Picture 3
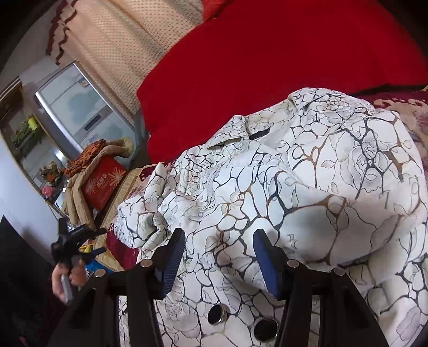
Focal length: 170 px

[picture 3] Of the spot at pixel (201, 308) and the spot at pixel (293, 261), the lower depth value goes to the spot at pixel (293, 261).
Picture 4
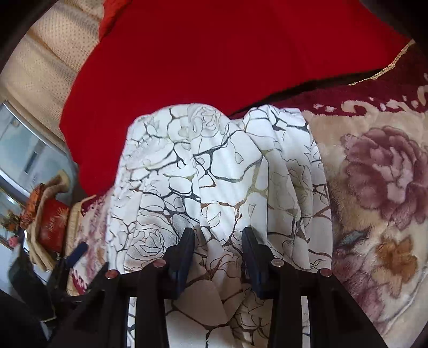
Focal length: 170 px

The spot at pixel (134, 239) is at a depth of 10 cm.
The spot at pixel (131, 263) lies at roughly 9 cm from the camera.
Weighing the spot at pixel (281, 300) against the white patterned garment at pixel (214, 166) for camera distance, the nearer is the spot at pixel (281, 300).
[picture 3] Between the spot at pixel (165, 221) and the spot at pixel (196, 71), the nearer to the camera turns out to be the spot at pixel (165, 221).
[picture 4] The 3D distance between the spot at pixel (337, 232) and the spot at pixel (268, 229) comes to 8 cm.
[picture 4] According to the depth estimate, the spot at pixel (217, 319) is 8 cm from the camera.
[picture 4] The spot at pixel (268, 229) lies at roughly 10 cm from the camera.
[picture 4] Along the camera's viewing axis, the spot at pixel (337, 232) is 11 cm out.
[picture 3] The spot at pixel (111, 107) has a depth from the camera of 110 cm.
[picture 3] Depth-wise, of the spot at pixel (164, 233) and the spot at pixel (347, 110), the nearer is the spot at pixel (347, 110).
